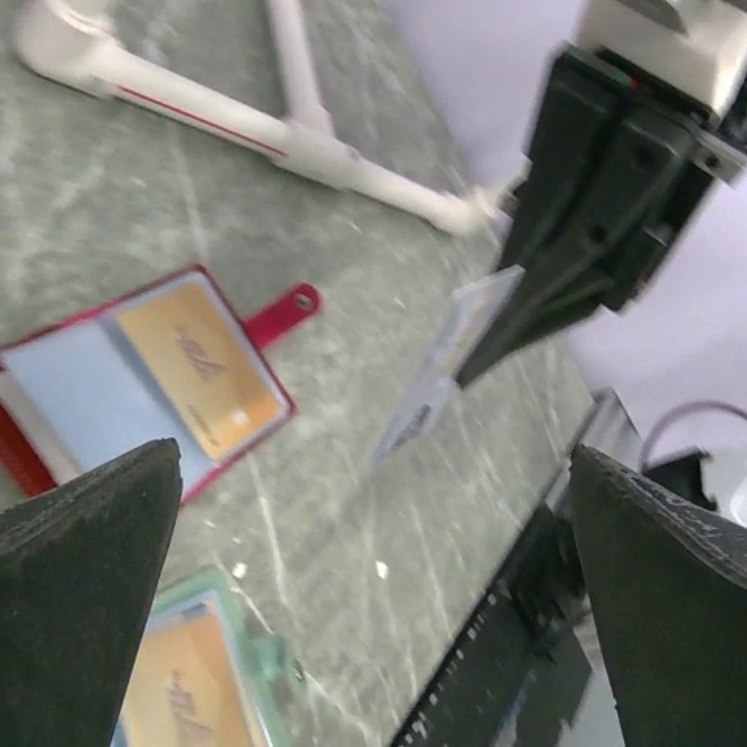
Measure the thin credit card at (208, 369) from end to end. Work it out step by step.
Actual span: about 9.0 cm
Opposite edges: (159, 295), (255, 438)
Span in pixels = sqrt((255 - 159)^2 + (438 - 295)^2) = 172 px
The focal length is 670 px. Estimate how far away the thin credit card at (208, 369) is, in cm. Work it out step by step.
Depth = focal length * actual span / span in pixels = 670 * 9.0 / 172 = 35.1 cm
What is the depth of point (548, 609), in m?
0.526
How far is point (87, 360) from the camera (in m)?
0.308
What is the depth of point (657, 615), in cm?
9.7
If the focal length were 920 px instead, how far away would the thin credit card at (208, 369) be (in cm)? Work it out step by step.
Depth = focal length * actual span / span in pixels = 920 * 9.0 / 172 = 48.1 cm
